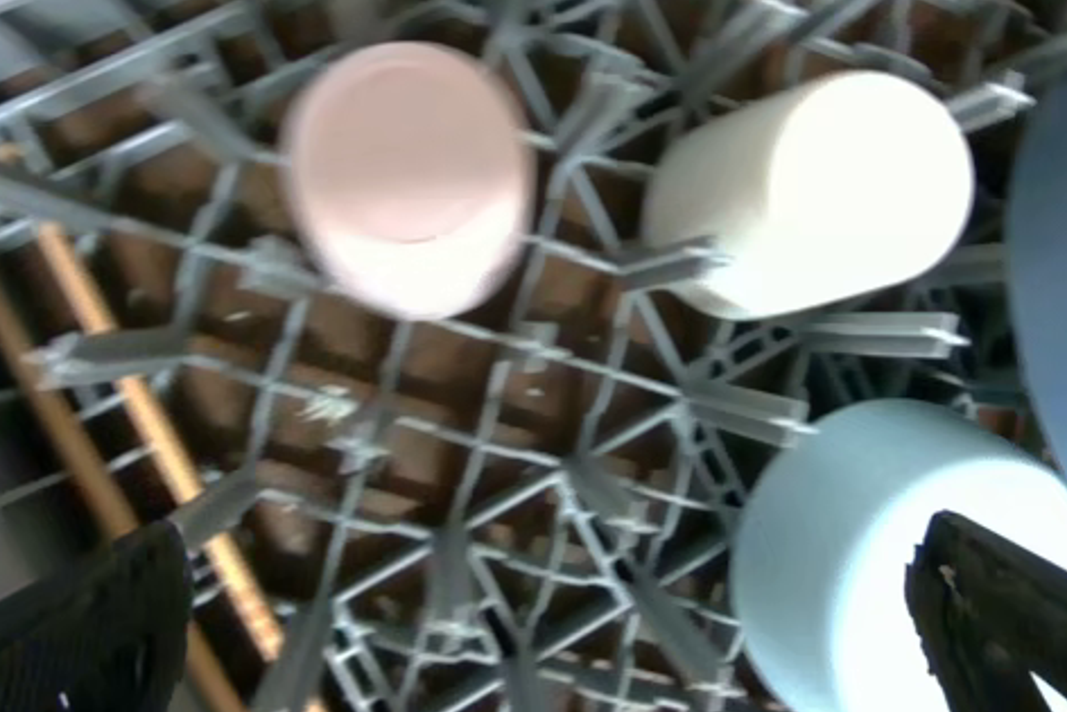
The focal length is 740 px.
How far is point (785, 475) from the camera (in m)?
0.242
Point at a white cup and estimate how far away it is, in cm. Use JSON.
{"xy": [819, 179], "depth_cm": 18.5}
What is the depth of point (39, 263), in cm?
25.9
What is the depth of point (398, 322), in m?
0.277
